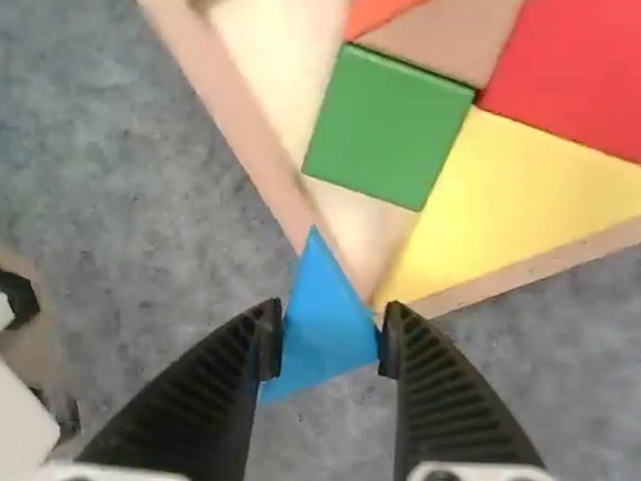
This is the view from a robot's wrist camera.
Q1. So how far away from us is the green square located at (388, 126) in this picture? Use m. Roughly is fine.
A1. 0.13 m.

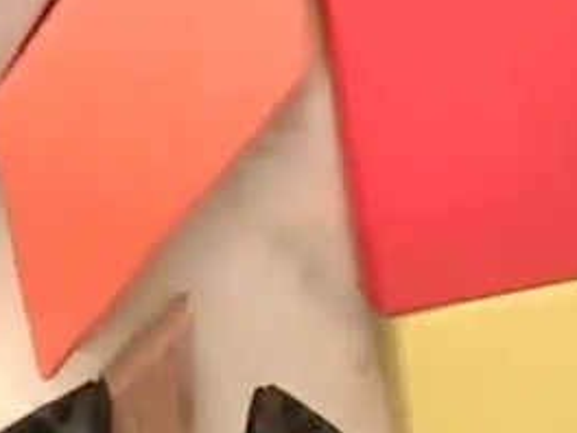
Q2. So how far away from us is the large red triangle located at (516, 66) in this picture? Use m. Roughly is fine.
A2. 0.11 m.

